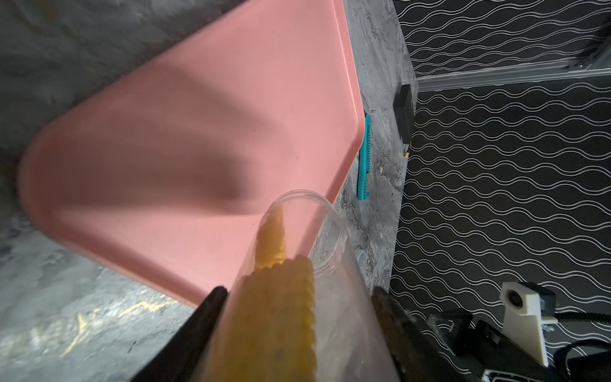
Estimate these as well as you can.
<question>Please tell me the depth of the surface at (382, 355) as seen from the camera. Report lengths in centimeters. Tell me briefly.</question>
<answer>About 6.7 centimetres.</answer>
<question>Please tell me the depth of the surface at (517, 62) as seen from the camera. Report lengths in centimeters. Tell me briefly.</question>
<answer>About 59.7 centimetres.</answer>
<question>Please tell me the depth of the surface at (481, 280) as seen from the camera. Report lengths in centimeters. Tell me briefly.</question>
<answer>About 62.8 centimetres.</answer>
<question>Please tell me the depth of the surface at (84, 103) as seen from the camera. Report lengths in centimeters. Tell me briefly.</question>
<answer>About 9.7 centimetres.</answer>
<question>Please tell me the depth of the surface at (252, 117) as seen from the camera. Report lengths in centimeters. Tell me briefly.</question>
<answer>About 17.3 centimetres.</answer>
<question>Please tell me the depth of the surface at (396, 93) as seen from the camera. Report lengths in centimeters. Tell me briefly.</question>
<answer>About 52.2 centimetres.</answer>
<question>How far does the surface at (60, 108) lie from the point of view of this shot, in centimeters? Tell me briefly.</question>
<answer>Depth: 9.3 centimetres.</answer>
